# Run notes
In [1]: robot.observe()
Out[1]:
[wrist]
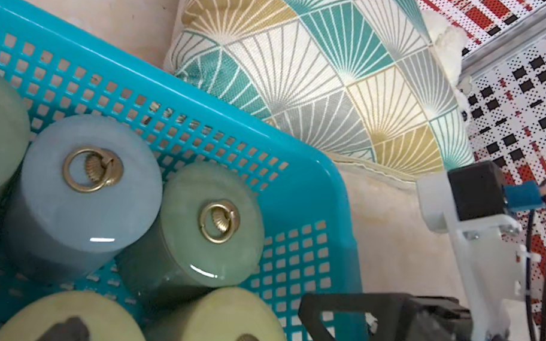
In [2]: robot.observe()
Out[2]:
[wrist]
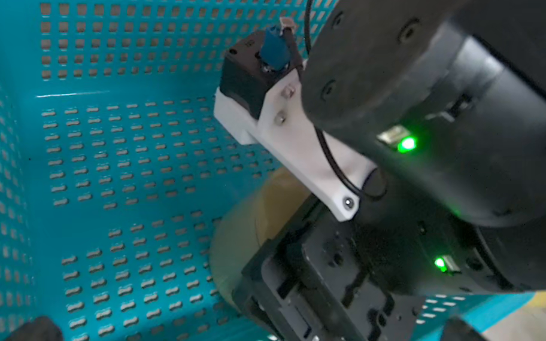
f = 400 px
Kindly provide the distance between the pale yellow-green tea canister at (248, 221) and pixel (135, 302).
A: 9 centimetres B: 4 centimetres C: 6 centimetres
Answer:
A: 9 centimetres
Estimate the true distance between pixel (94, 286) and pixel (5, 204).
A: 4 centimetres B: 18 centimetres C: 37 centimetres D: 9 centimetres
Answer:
D: 9 centimetres
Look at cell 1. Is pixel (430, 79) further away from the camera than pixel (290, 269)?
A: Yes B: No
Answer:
A: Yes
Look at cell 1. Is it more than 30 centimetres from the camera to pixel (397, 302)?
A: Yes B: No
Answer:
B: No
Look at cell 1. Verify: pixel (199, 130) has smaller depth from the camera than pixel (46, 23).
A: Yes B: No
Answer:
B: No
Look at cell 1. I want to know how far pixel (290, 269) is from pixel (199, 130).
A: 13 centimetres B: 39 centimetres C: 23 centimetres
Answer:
A: 13 centimetres
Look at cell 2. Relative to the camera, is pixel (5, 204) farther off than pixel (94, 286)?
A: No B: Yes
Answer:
A: No
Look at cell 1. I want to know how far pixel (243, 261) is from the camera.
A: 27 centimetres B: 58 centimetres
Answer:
A: 27 centimetres
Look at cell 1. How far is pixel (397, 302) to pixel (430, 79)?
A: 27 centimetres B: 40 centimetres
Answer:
A: 27 centimetres
